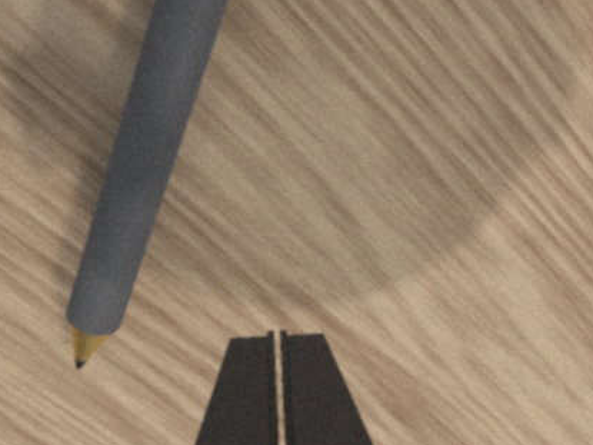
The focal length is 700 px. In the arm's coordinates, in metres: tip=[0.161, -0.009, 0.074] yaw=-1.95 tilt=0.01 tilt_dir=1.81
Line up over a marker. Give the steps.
Marker: at (165, 87)
Going straight down, the gripper lands at: (273, 204)
Error right in the picture ~ -0.016 m
Error up in the picture ~ 0.028 m
Picture right, in the arm's axes = (cos(yaw), sin(yaw)) = (cos(-1.95), sin(-1.95)) = (-0.370, -0.929)
Picture up, in the arm's axes = (-sin(yaw), cos(yaw)) = (0.929, -0.370)
Move = error right * picture right + error up * picture up = -0.016 * (-0.370, -0.929) + 0.028 * (0.929, -0.370) = (0.032, 0.005) m
Target = tip + move = (0.161, -0.009) + (0.032, 0.005) = (0.193, -0.004) m
Length of the move = sqrt(0.032**2 + 0.005**2) = 0.032 m
Lined up already (within 0.02 m)? 0.032 >= 0.02, so no
